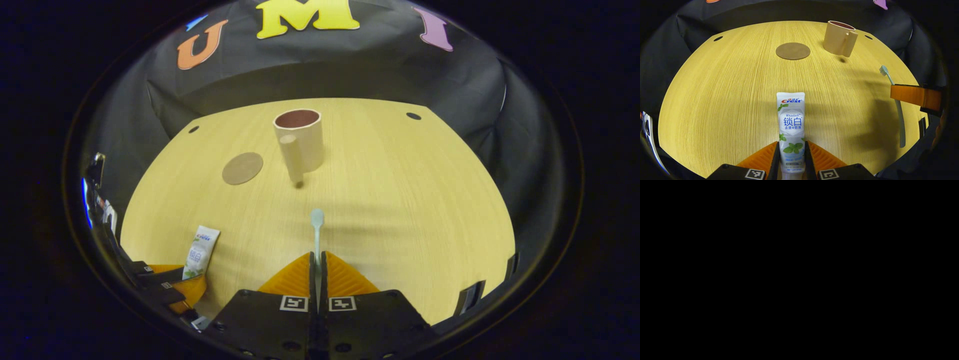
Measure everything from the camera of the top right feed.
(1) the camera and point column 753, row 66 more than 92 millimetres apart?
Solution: Yes.
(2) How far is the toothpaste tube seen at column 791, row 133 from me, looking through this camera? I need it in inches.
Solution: 4.3 inches.
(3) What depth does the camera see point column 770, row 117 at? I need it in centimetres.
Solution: 14.8 centimetres.
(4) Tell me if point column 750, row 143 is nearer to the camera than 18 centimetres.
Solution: Yes.
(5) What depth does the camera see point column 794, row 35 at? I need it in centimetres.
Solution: 31.7 centimetres.
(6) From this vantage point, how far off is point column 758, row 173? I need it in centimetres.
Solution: 5.1 centimetres.
